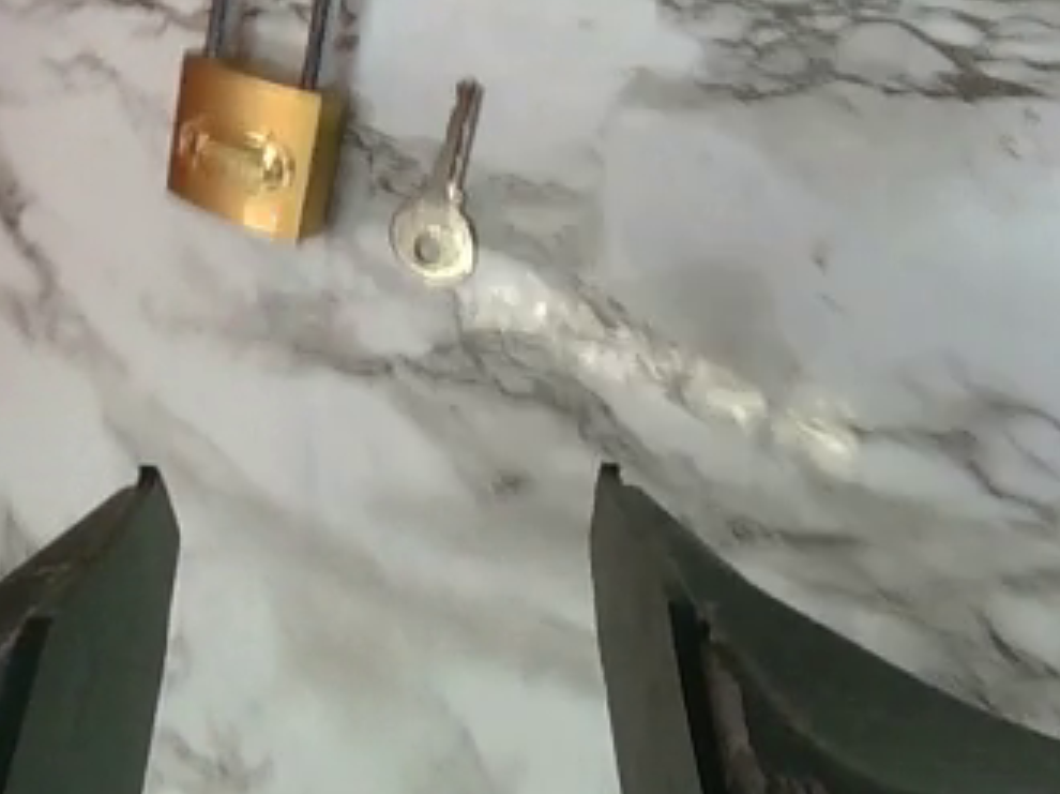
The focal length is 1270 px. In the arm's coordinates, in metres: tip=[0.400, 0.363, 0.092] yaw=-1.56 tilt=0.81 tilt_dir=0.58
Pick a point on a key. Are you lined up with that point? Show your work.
Key: pixel (435, 236)
Where the gripper would land if lowered straight down: (598, 389)
Error right in the image ≈ -0.030 m
Error up in the image ≈ 0.023 m
Image right, in the arm's axes = (cos(yaw), sin(yaw)) = (cos(-1.56), sin(-1.56)) = (0.011, -1.000)
Image up, in the arm's axes = (-sin(yaw), cos(yaw)) = (1.000, 0.011)
Move = error right · image right + error up · image up = -0.030 · (0.011, -1.000) + 0.023 · (1.000, 0.011) = (0.023, 0.030) m
Goal = tip + move = (0.400, 0.363) + (0.023, 0.030) = (0.423, 0.393) m
Length of the move = √(0.023² + 0.030²) = 0.038 m
Lined up (within 0.02 m)? 0.038 ≥ 0.02, so no
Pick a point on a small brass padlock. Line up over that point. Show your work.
Small brass padlock: pixel (255, 139)
Where the gripper would land if lowered straight down: (598, 389)
Error right in the image ≈ -0.057 m
Error up in the image ≈ 0.040 m
Image right, in the arm's axes = (cos(yaw), sin(yaw)) = (cos(-1.56), sin(-1.56)) = (0.011, -1.000)
Image up, in the arm's axes = (-sin(yaw), cos(yaw)) = (1.000, 0.011)
Move = error right · image right + error up · image up = -0.057 · (0.011, -1.000) + 0.040 · (1.000, 0.011) = (0.039, 0.057) m
Goal = tip + move = (0.400, 0.363) + (0.039, 0.057) = (0.439, 0.420) m
Length of the move = √(0.039² + 0.057²) = 0.069 m
Lined up to begin with (within 0.02 m)? 0.069 ≥ 0.02, so no
